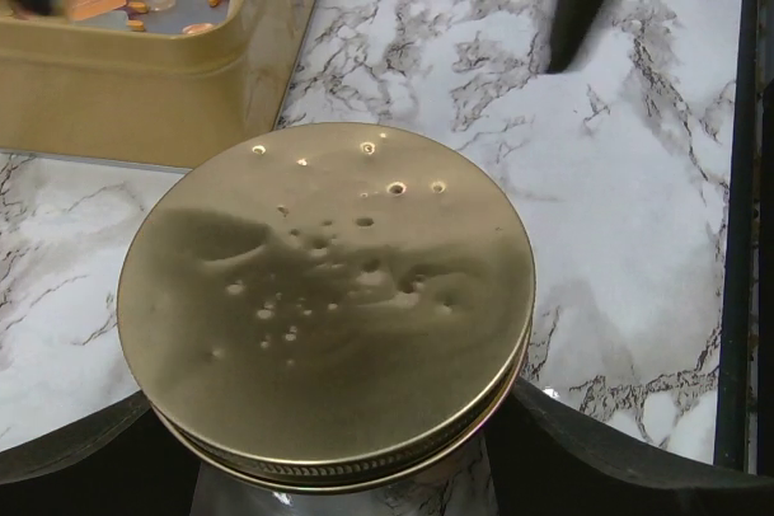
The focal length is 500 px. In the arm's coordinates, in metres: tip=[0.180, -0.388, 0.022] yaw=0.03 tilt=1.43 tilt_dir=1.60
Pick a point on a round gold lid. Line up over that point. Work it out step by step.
Round gold lid: at (325, 289)
Spot straight below the gripper: (349, 373)
Gap right in the image: about -0.003 m
Gap up in the image: about -0.010 m (measured parallel to the ground, though from here the point appears above the landing spot)
Image right, in the arm's axes = (cos(yaw), sin(yaw)) = (cos(0.03), sin(0.03)) = (1.000, 0.030)
Image up, in the arm's axes = (-sin(yaw), cos(yaw)) = (-0.030, 1.000)
Move = gap right * image right + gap up * image up = -0.003 * (1.000, 0.030) + (-0.010) * (-0.030, 1.000) = (-0.003, -0.010) m
Goal = tip + move = (0.180, -0.388) + (-0.003, -0.010) = (0.177, -0.398) m
Length of the move = sqrt((-0.003)^2 + (-0.010)^2) = 0.010 m
Already lined up (within 0.02 m)? 0.010 < 0.02, so yes
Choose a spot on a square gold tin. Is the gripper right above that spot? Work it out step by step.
Square gold tin: at (52, 88)
Spot straight below the gripper: (349, 373)
Gap right in the image: about -0.104 m
Gap up in the image: about 0.093 m
Image right, in the arm's axes = (cos(yaw), sin(yaw)) = (cos(0.03), sin(0.03)) = (1.000, 0.030)
Image up, in the arm's axes = (-sin(yaw), cos(yaw)) = (-0.030, 1.000)
Move = gap right * image right + gap up * image up = -0.104 * (1.000, 0.030) + 0.093 * (-0.030, 1.000) = (-0.107, 0.090) m
Goal = tip + move = (0.180, -0.388) + (-0.107, 0.090) = (0.073, -0.298) m
Length of the move = sqrt((-0.107)^2 + 0.090^2) = 0.140 m
Lined up (within 0.02 m)? 0.140 >= 0.02, so no
